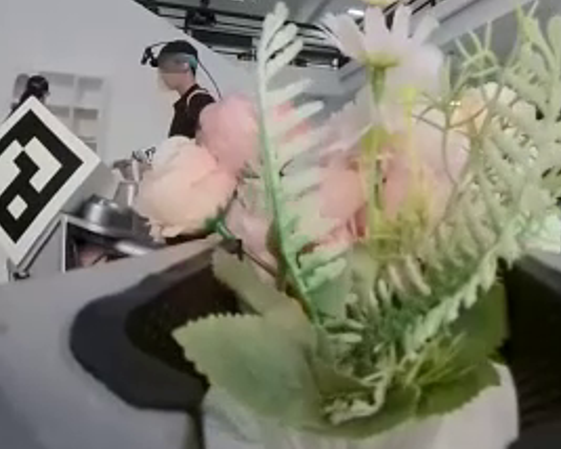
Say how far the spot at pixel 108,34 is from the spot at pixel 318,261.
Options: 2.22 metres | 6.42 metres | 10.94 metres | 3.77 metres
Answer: 3.77 metres
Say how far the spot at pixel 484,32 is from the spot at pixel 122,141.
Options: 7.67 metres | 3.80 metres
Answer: 3.80 metres
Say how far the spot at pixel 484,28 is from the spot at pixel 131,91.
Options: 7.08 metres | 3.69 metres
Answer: 3.69 metres
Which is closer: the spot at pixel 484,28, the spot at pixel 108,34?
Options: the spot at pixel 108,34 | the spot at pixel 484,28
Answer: the spot at pixel 484,28
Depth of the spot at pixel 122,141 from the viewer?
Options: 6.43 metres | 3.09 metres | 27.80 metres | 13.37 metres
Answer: 3.09 metres
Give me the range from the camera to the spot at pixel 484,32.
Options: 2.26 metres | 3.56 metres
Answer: 2.26 metres
